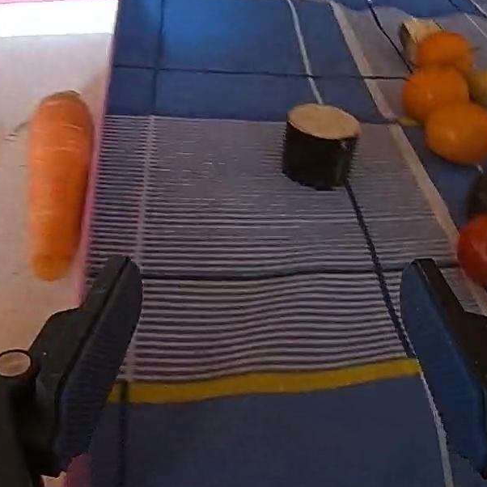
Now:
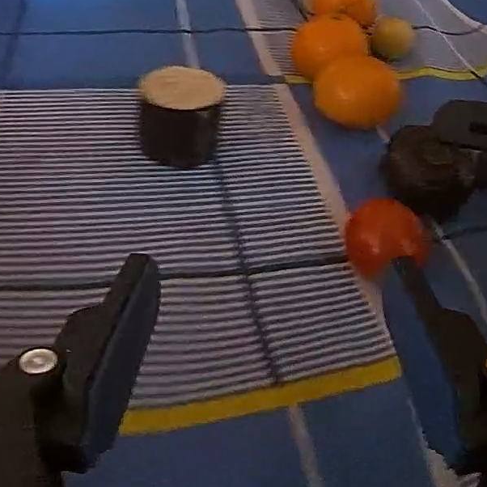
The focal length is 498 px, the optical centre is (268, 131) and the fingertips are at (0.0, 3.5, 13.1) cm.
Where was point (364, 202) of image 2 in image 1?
[471, 222]
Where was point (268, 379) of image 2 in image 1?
[401, 353]
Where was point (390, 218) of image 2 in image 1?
out of view
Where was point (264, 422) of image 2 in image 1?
[401, 385]
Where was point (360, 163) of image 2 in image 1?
[464, 192]
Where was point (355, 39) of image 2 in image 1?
[459, 87]
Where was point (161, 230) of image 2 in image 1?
[306, 237]
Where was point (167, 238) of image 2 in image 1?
[311, 242]
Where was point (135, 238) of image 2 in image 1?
[284, 241]
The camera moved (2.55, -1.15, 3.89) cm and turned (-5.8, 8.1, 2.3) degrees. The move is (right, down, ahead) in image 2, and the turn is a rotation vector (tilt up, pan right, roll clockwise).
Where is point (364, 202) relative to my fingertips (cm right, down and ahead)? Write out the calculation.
Match in image 1: (471, 222)
Lens distortion: too large to triangulate
Depth ~ 16.4 cm
Right of the camera = (x - centre x) * depth / focal length = (364 - 268) * 16.4 / 498 = 3.2 cm
Down from the camera = (y - centre y) * depth / focal length = (202 - 131) * 16.4 / 498 = 2.3 cm
From the fingertips = (right, down, depth) - fingertips = (3.2, 2.3, 16.4) - (0.0, 3.5, 13.1) = (3.2, -1.2, 3.3) cm
Between the fingers? no
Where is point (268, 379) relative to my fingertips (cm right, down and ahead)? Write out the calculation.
Match in image 1: (401, 353)
Lens distortion: large, but it has little effect on this depth
With the camera's turn undone = (401, 353) rotated by (5.8, -8.1, -2.3) degrees = (331, 286)
Parallax in y = 286 - 379 = -93 px
Pixels from centre = 286 - 131 = 155 px
Depth = (focal length * move down - pixels from centre * move ahead) / parallax = (498 * (-1.15) - 155 * 3.89) / (-93) = (-572.7 - 602.95) / (-93) = -1175.65 / (-93) = 12.6 cm
Right of the camera ~ 0.0 cm
Down from the camera ~ 6.9 cm
From the fingertips = (right, down, depth) - fingertips = (0.0, 6.9, 12.6) - (0.0, 3.5, 13.1) = (0.0, 3.4, -0.5) cm
Between the fingers? no
